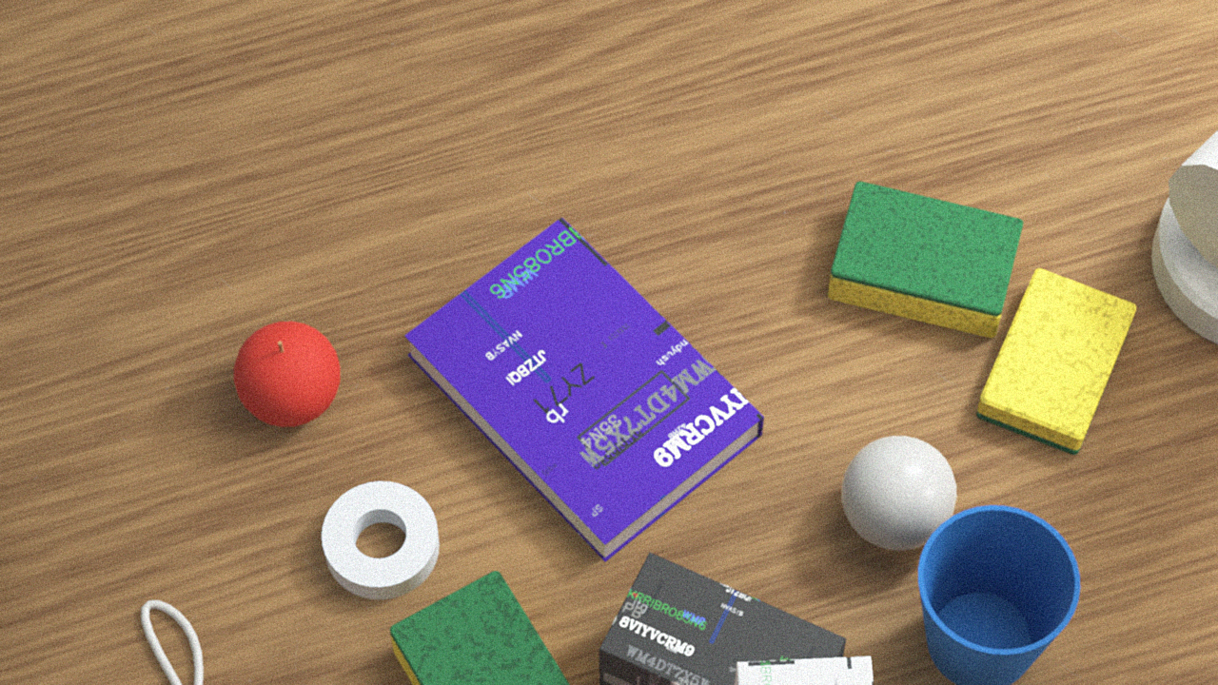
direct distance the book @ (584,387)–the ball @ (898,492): 0.7 feet
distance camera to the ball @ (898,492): 5.3 feet
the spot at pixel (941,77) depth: 6.0 feet
